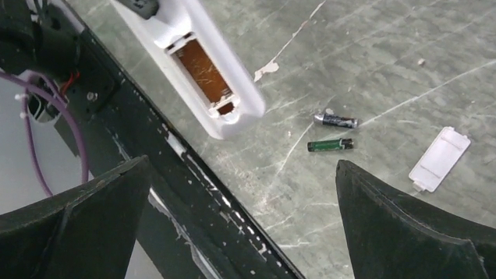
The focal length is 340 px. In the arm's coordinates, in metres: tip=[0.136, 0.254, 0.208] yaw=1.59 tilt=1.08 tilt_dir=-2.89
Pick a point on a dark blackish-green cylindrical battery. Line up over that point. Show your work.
Dark blackish-green cylindrical battery: at (338, 144)
Spot straight below the gripper: (328, 173)
Offset right in the image ~ 0.012 m
Offset up in the image ~ 0.027 m
Image right, in the arm's axes = (cos(yaw), sin(yaw)) = (cos(1.59), sin(1.59)) = (-0.019, 1.000)
Image up, in the arm's axes = (-sin(yaw), cos(yaw)) = (-1.000, -0.019)
Move = offset right * image right + offset up * image up = 0.012 * (-0.019, 1.000) + 0.027 * (-1.000, -0.019) = (-0.027, 0.011) m
New position = tip + move = (0.136, 0.254) + (-0.027, 0.011) = (0.109, 0.265) m
Distance to move = sqrt((-0.027)**2 + 0.011**2) = 0.029 m
Lined up to begin with (within 0.02 m)? 0.029 >= 0.02, so no
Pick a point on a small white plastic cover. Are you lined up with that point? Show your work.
Small white plastic cover: at (451, 143)
Spot straight below the gripper: (328, 173)
Offset right in the image ~ 0.106 m
Offset up in the image ~ 0.025 m
Image right, in the arm's axes = (cos(yaw), sin(yaw)) = (cos(1.59), sin(1.59)) = (-0.019, 1.000)
Image up, in the arm's axes = (-sin(yaw), cos(yaw)) = (-1.000, -0.019)
Move = offset right * image right + offset up * image up = 0.106 * (-0.019, 1.000) + 0.025 * (-1.000, -0.019) = (-0.027, 0.106) m
New position = tip + move = (0.136, 0.254) + (-0.027, 0.106) = (0.109, 0.360) m
Distance to move = sqrt((-0.027)**2 + 0.106**2) = 0.109 m
Lined up (within 0.02 m)? 0.109 >= 0.02, so no
